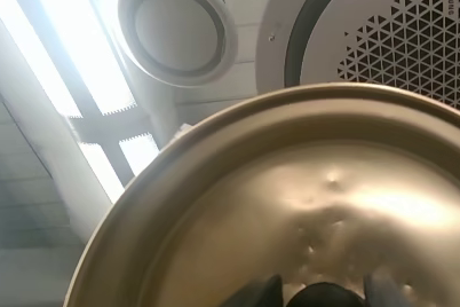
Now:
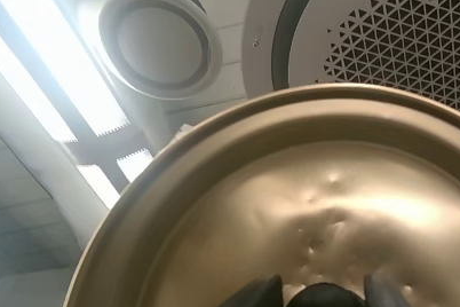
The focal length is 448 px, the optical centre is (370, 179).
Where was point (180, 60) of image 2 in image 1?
[194, 48]
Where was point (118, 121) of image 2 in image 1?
[125, 102]
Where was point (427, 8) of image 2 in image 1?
[446, 22]
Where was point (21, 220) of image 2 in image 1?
[16, 195]
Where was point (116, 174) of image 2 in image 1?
[117, 157]
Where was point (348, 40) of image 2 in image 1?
[364, 45]
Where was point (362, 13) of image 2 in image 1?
[381, 19]
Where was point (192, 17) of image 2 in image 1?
[212, 7]
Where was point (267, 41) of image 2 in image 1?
[283, 38]
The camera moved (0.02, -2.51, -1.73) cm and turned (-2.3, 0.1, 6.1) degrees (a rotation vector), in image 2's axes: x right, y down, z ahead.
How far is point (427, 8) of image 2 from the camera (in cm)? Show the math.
In image 1: (446, 22)
Lens distortion: small
Without the rotation = (446, 22) rotated by (2.3, -0.1, -6.1) degrees = (428, -6)
Disparity in y = -6 - 8 = -14 px
Pixels from centre = -6 - 179 = -185 px
Depth = (focal length · move down - pixels from centre · move ahead) / disparity = (448 · (-2.51) - (-185) · (-1.73)) / (-14) = (-1124.48 - 320.05) / (-14) = -1444.53 / (-14) = 103.2 cm
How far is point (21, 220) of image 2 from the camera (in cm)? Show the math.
In image 1: (16, 195)
Lens distortion: too large to triangulate
Depth by eye ≈ 235.6 cm
